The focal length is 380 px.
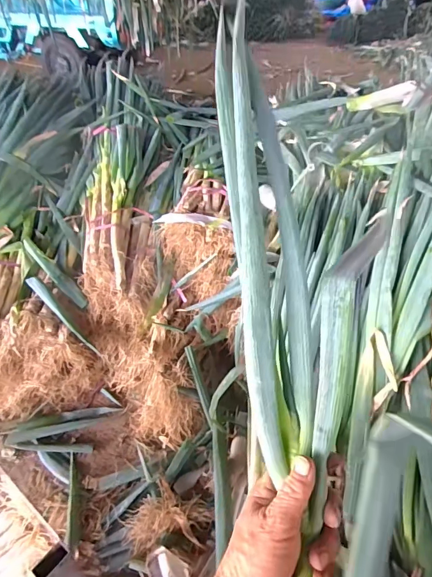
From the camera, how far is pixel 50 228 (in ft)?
3.88

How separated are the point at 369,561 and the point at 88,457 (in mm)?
780

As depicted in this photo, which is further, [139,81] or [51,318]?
[139,81]

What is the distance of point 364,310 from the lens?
83.9cm

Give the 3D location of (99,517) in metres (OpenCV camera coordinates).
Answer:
(-0.242, 0.475, 0.790)

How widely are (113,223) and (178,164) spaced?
1.028ft

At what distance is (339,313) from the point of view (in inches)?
13.06

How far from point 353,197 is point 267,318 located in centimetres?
70.0

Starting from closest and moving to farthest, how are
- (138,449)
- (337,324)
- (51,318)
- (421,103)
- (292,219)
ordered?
(337,324)
(292,219)
(138,449)
(51,318)
(421,103)

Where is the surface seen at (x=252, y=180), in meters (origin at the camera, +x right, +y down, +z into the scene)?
(0.033, -0.100, 0.357)

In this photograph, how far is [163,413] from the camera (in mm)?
940

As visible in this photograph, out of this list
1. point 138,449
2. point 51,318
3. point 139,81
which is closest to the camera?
point 138,449

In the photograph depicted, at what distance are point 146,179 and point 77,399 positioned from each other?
2.263ft

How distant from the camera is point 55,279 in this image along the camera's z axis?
1053mm

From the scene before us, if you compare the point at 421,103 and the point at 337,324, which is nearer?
the point at 337,324

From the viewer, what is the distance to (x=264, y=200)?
1151mm

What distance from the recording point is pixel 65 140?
3.954ft

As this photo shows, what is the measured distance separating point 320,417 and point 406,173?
0.73m

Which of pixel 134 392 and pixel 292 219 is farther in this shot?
pixel 134 392

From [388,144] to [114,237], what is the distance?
32.51 inches

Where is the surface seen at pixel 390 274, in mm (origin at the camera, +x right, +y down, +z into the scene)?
(364, -28, 798)

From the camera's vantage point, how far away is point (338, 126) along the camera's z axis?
1.18 m

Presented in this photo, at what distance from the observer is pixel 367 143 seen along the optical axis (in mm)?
1111
